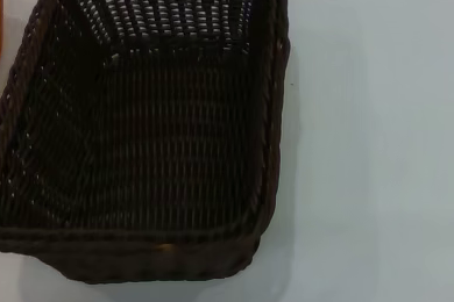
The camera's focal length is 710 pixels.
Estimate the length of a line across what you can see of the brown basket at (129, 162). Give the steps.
Actual size ~ 19.2 cm
Opposite edges: (0, 101), (279, 126)
Size in the image = sqrt((279 - 0)**2 + (126 - 101)**2) = 280 px
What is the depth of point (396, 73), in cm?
57.7
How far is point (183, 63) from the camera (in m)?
0.603
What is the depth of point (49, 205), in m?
0.497
